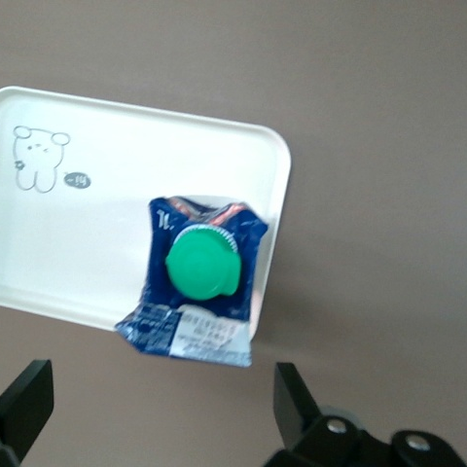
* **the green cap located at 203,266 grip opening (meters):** 0.033
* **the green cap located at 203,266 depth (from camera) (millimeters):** 165
